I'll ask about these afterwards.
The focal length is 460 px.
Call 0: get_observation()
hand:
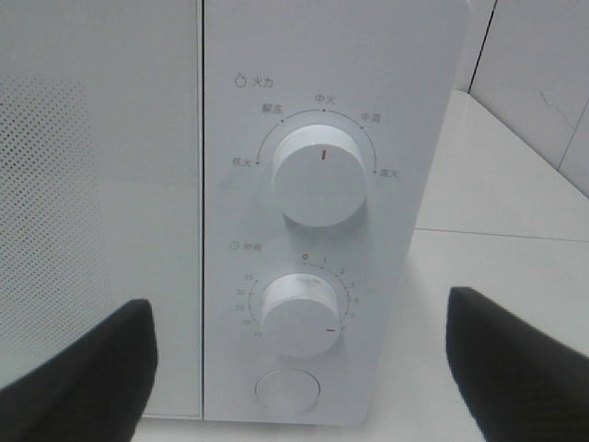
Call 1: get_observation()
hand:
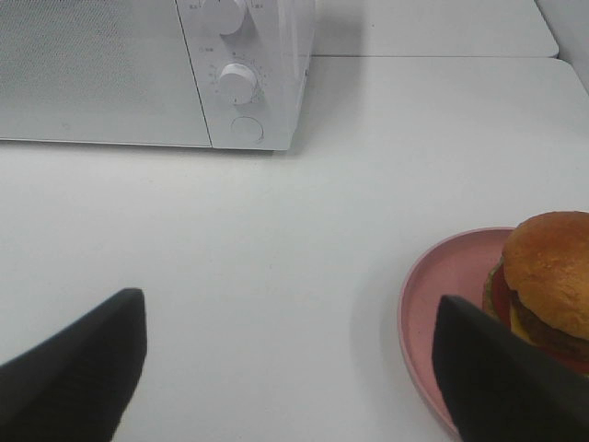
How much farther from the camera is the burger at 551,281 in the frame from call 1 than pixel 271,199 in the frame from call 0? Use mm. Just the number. 53
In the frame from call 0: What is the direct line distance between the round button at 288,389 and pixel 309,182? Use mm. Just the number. 137
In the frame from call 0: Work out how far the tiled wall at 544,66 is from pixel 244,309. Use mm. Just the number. 725
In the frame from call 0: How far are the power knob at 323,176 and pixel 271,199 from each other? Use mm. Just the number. 32
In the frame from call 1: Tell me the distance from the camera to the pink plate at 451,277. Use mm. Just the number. 391
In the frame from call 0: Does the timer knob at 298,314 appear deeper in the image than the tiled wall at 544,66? no
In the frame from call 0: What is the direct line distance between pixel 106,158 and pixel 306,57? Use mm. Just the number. 89
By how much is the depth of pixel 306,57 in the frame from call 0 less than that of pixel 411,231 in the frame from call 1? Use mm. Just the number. 276
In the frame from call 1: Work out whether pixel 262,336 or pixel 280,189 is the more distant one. pixel 280,189
